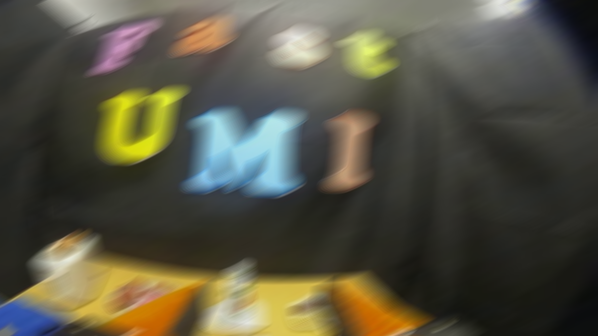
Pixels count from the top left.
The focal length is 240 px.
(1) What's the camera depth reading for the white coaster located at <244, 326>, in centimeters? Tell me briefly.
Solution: Roughly 46.6 cm from the viewpoint.
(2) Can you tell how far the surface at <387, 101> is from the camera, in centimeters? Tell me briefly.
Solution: 92.2 cm, roughly.
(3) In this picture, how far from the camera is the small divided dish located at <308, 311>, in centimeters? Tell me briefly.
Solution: Maybe 56.3 cm.
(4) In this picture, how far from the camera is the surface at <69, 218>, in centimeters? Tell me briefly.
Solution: About 64.3 cm from the camera.
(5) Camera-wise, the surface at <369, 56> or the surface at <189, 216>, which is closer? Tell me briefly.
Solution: Should be the surface at <189, 216>.
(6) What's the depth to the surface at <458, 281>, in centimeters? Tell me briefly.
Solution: Looks like 63.0 cm.
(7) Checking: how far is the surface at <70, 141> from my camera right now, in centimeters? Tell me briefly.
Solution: Roughly 65.5 cm.
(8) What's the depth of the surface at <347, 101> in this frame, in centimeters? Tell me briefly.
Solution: About 88.7 cm.
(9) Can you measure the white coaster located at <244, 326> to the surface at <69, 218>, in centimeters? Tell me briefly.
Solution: ~90.9 cm
